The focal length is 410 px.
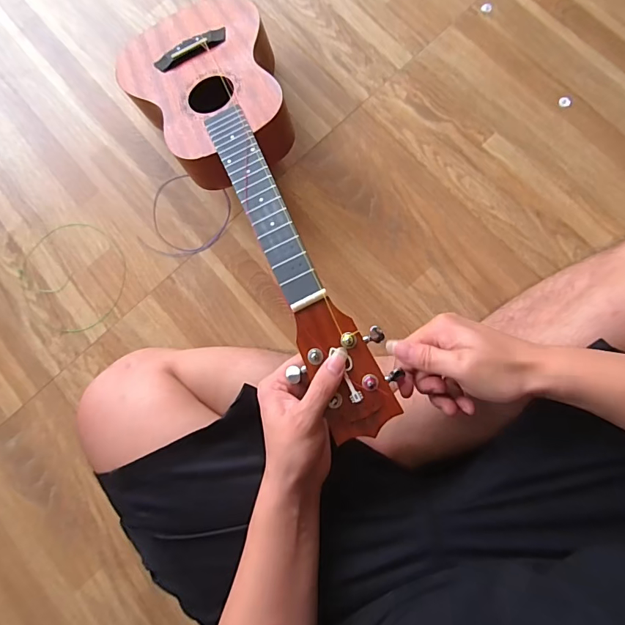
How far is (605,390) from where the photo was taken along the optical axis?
0.987 ft

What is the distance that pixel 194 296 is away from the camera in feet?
1.90

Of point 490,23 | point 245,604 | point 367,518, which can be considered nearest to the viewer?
point 245,604

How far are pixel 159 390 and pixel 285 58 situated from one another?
0.50m

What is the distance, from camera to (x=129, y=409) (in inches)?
16.48

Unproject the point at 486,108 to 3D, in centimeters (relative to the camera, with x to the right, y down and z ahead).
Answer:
(24.7, -29.5, 56.0)

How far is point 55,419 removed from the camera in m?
0.58

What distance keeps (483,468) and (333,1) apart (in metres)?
0.66

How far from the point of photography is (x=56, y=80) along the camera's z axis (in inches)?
23.76

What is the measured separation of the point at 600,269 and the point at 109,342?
60.0 centimetres

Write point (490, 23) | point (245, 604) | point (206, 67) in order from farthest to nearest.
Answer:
1. point (490, 23)
2. point (206, 67)
3. point (245, 604)

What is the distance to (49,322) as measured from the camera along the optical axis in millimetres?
588

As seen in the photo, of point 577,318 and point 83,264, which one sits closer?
point 577,318

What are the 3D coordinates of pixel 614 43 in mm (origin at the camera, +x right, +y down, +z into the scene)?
(428, -384, 551)

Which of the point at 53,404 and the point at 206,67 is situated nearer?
the point at 206,67

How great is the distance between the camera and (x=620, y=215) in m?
0.54

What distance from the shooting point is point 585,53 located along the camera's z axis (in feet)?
1.81

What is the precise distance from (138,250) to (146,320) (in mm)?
104

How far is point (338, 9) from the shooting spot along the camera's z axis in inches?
22.80

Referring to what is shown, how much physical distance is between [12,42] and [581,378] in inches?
35.43

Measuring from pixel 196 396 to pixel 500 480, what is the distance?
296 mm

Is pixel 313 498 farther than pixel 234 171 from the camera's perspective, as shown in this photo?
No

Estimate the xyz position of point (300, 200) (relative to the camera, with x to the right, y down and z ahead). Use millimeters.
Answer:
(-19, -161, 562)
